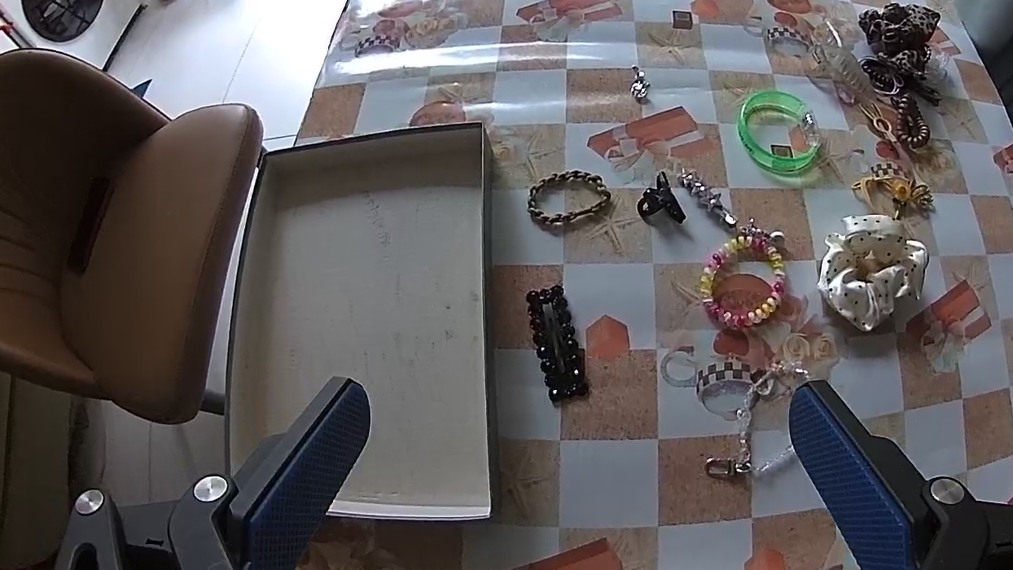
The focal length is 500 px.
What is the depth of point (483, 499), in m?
0.308
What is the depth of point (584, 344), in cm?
35.2
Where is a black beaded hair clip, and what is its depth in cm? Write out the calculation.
Pixel: (559, 351)
Endpoints: (541, 290), (573, 397)
Span in pixels = √((573 − 541)² + (397 − 290)²) = 112 px
True span ≈ 8.0 cm
Distance = focal length × true span / span in pixels = 500 × 8.0 / 112 = 35.7 cm
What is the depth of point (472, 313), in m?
0.360
